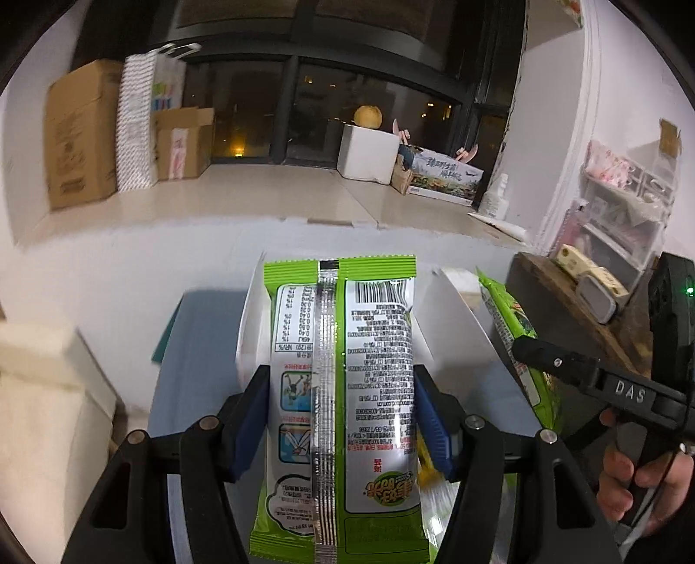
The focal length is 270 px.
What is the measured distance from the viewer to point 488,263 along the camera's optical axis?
656 mm

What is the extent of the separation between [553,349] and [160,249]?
567 millimetres

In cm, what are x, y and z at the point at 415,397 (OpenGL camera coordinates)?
(2.9, -3.9, -10.1)

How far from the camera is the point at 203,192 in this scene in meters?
0.519

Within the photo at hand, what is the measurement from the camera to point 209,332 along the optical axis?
37.8 centimetres

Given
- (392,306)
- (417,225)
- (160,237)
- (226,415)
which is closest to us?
(226,415)

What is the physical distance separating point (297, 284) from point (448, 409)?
89mm

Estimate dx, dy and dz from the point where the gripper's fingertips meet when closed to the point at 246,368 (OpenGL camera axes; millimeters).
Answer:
(-83, -24, -86)

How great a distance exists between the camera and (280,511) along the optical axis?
0.083m

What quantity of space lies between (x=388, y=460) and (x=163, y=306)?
0.557m

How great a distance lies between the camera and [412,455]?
0.091 meters

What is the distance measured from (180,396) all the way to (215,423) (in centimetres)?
28.1

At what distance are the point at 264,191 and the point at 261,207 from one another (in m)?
0.117

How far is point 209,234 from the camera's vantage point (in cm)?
42.2

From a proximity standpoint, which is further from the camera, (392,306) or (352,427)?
(392,306)

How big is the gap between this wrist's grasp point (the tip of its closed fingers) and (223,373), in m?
0.263

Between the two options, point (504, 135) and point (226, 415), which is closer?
point (226, 415)

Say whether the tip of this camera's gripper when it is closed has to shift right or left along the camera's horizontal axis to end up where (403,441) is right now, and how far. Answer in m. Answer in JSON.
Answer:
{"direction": "right", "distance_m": 0.024}

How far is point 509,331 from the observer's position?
19.9 centimetres

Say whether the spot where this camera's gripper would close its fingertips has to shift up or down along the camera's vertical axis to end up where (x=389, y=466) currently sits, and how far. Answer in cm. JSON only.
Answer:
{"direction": "down", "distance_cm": 3.0}

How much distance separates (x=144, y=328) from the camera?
494 mm

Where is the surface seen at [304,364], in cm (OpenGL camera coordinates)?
(-1.6, -2.7, -11.0)

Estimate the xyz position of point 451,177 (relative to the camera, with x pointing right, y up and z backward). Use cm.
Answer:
(37.3, 42.2, -79.0)

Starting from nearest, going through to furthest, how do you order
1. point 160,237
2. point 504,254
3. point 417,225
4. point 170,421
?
point 170,421 < point 160,237 < point 417,225 < point 504,254

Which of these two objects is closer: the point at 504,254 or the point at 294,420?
the point at 294,420

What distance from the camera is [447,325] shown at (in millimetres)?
387

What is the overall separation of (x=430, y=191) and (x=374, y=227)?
444mm
